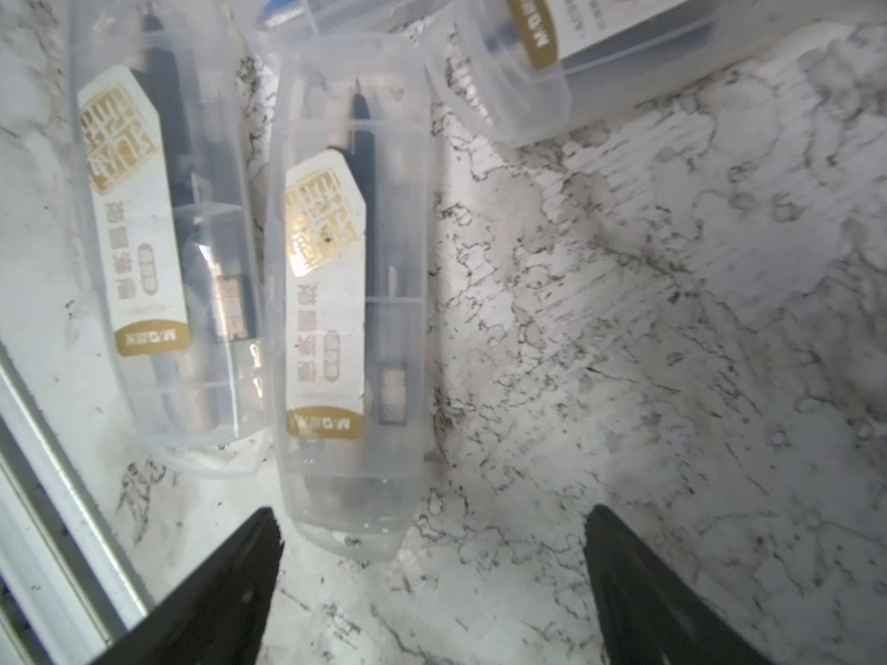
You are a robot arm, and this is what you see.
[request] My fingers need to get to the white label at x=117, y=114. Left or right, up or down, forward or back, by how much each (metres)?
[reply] 0.087 to the left, then 0.090 up, then 0.052 forward
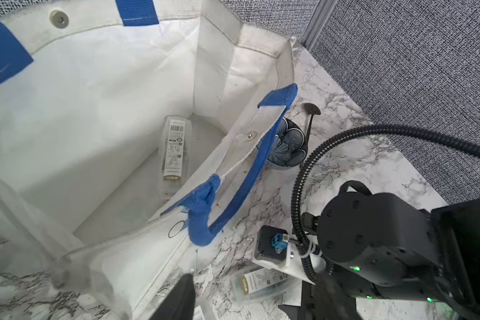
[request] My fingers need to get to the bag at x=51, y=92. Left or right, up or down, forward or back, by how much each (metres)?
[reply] 0.196 to the left, then 0.037 up, then 0.164 forward
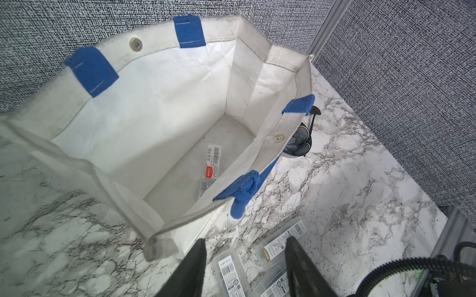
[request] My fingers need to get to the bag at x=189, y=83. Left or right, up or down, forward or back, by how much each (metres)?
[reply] 0.093 to the left, then 0.057 up, then 0.246 forward
